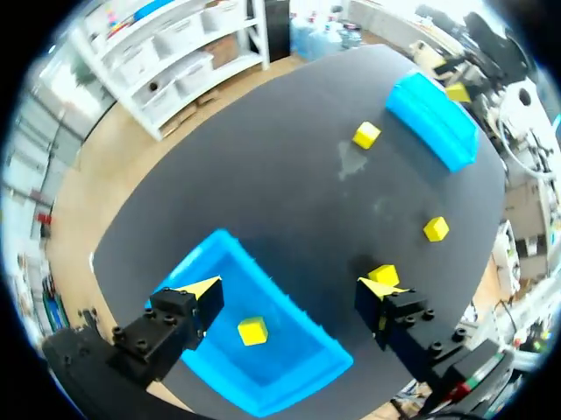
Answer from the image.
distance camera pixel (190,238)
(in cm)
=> 25.6
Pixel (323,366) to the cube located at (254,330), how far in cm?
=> 11.4
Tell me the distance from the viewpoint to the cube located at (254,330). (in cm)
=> 20.0
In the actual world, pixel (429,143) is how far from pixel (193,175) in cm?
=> 47.1
